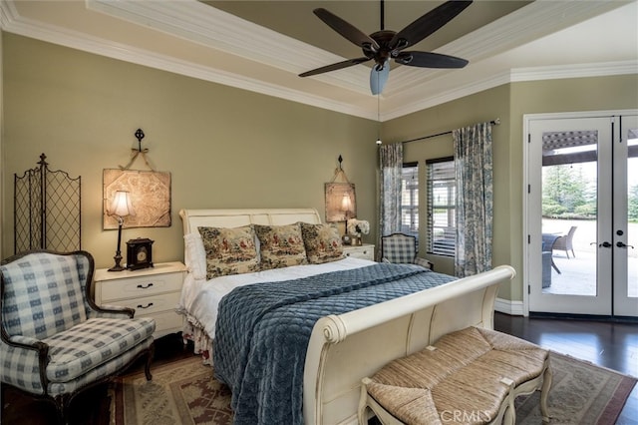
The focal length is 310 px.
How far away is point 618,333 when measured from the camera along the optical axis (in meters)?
3.29

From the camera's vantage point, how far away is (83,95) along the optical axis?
2996 millimetres

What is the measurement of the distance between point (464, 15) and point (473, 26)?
0.93ft

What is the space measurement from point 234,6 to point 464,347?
3474mm

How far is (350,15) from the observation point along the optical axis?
312 centimetres

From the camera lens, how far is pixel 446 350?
189 cm

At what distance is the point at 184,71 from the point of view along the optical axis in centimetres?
353

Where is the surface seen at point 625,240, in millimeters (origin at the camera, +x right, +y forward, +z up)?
(3519, 3525, -326)

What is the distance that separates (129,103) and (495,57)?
158 inches

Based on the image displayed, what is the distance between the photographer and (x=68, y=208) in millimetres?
2934

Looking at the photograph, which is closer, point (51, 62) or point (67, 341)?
point (67, 341)

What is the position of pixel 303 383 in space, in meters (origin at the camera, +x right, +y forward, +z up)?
(-0.08, 1.55, -0.86)

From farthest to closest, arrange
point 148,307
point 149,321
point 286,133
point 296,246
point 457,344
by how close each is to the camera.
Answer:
point 286,133
point 296,246
point 148,307
point 149,321
point 457,344

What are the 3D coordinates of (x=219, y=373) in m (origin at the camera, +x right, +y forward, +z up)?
(-0.72, 2.22, -1.17)

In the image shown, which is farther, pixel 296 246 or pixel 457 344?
pixel 296 246

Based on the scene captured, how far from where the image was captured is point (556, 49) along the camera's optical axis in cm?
324

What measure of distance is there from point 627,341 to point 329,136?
13.9 ft

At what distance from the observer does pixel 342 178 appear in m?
5.01

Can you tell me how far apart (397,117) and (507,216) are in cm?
242

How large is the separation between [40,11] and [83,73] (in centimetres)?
52

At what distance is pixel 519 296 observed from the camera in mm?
3859

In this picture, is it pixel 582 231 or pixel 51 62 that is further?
pixel 582 231

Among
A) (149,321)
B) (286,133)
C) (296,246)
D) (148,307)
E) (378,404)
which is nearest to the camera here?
(378,404)
